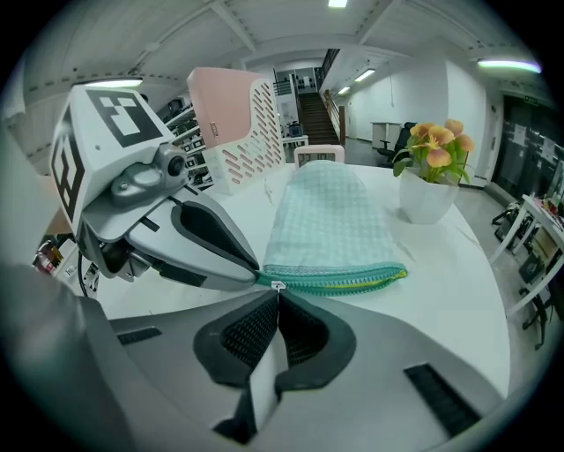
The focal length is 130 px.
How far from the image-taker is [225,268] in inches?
3.62

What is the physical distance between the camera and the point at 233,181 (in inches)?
12.78

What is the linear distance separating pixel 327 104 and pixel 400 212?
5401 mm

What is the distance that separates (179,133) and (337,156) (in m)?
3.656

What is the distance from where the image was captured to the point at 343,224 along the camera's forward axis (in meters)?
0.144

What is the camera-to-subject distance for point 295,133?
203.0cm

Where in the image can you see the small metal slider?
(278,287)

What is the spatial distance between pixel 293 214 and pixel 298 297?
0.093m

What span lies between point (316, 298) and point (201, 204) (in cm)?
12.8

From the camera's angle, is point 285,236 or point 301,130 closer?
point 285,236

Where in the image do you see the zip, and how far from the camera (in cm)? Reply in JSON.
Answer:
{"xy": [352, 283], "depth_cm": 9.5}

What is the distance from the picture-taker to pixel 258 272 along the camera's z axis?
116 millimetres

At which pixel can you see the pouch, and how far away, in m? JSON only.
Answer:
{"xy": [330, 222], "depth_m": 0.149}

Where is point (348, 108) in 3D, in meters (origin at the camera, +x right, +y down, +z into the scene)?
(2.356, -3.992, 3.437)

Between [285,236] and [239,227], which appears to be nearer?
[285,236]

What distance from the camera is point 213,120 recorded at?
9.30 inches

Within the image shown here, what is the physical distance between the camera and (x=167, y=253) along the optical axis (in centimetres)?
6.8

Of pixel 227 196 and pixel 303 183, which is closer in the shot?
pixel 303 183

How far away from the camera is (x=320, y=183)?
17.6 centimetres

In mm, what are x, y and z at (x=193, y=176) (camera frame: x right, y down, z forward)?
(-2215, -1210, 2936)
